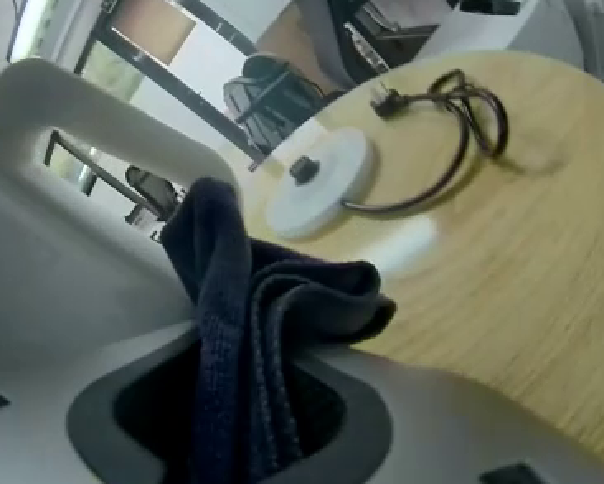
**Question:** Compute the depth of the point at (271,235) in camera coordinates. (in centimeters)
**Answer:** Around 28.7 cm.

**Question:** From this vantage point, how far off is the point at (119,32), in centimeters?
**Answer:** 150.7 cm.

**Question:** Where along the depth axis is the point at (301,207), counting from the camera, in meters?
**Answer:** It's 0.246 m away.

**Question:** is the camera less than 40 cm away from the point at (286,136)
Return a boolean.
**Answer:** false

